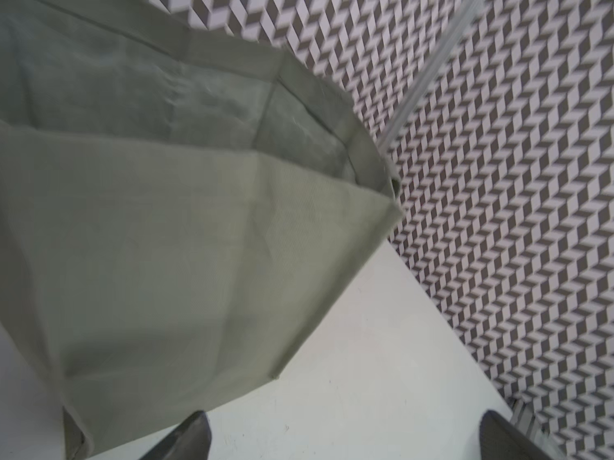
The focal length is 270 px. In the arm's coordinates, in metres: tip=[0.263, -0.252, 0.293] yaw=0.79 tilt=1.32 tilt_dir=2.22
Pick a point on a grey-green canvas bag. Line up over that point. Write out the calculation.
Grey-green canvas bag: at (154, 255)
Spot straight below the gripper: below the image
Gap right in the image: about -0.074 m
Gap up in the image: about 0.056 m
Image right, in the arm's axes = (cos(yaw), sin(yaw)) = (cos(0.79), sin(0.79)) = (0.704, 0.710)
Image up, in the arm's axes = (-sin(yaw), cos(yaw)) = (-0.710, 0.704)
Move = gap right * image right + gap up * image up = -0.074 * (0.704, 0.710) + 0.056 * (-0.710, 0.704) = (-0.092, -0.013) m
Target = tip + move = (0.263, -0.252) + (-0.092, -0.013) = (0.171, -0.265) m
Length of the move = sqrt((-0.092)^2 + (-0.013)^2) = 0.093 m
Already lined up (within 0.02 m)? 0.093 >= 0.02, so no
